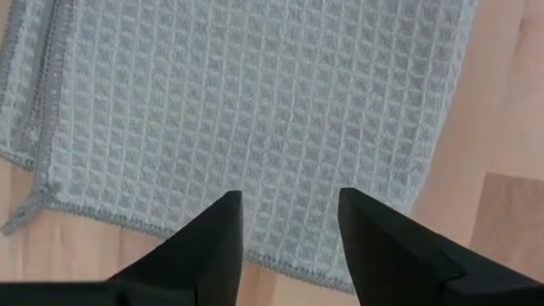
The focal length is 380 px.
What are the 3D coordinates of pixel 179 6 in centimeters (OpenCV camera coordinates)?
(-4.0, -6.3, 16.0)

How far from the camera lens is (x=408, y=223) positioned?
3.24 inches

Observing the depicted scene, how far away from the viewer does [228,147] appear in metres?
0.17

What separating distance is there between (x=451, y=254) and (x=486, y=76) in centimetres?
12.8

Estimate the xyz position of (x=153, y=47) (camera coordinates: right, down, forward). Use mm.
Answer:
(-52, -46, 163)

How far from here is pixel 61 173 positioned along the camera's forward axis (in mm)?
172

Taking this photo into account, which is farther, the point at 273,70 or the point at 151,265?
the point at 273,70

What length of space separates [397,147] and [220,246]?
0.12 meters

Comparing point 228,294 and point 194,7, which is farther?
point 194,7

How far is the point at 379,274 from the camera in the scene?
0.08 metres

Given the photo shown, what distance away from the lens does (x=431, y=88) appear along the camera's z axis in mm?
169

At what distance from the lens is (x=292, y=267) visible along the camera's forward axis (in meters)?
0.18

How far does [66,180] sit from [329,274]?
0.13m

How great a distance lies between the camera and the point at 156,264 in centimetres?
6.4

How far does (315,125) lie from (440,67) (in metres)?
0.06

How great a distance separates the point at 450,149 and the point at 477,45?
4.6 cm

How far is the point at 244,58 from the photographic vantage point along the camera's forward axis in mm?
164

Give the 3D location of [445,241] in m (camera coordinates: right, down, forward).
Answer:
(0.033, 0.017, 0.074)

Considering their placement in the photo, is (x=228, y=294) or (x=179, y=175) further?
(x=179, y=175)

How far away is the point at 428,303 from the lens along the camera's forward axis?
63 mm
